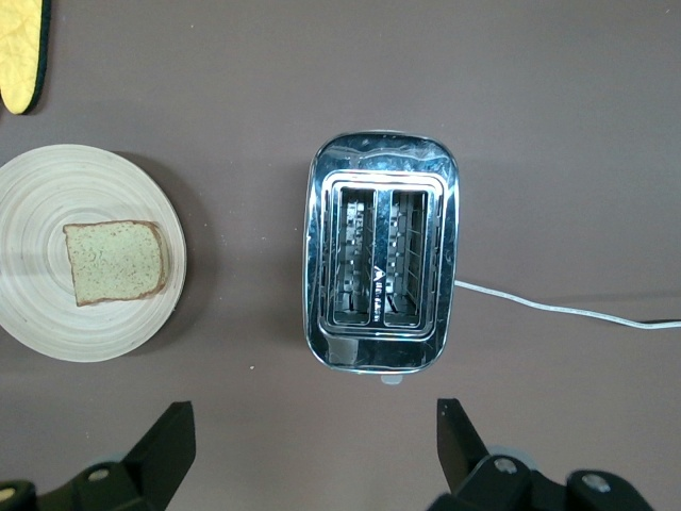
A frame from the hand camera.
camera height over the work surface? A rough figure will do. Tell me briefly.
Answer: The camera is 596 mm above the work surface.
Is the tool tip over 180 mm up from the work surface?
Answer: Yes.
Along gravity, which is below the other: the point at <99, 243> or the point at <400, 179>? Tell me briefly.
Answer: Of the point at <99, 243> and the point at <400, 179>, the point at <99, 243> is lower.
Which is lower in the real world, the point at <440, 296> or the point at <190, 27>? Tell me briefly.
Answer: The one that's lower is the point at <190, 27>.
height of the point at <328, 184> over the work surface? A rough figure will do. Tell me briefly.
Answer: Measured up from the work surface, the point at <328, 184> is at 182 mm.
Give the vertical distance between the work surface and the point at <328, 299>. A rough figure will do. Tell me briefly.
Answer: The point at <328, 299> is 181 mm above the work surface.
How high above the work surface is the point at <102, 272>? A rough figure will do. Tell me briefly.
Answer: The point at <102, 272> is 33 mm above the work surface.
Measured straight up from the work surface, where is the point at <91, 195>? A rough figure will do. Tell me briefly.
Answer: Relative to the work surface, the height of the point at <91, 195> is 21 mm.
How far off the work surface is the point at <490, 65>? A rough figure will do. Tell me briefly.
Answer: Relative to the work surface, the height of the point at <490, 65> is 0 mm.
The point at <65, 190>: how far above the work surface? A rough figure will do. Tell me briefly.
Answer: Measured up from the work surface, the point at <65, 190> is at 23 mm.
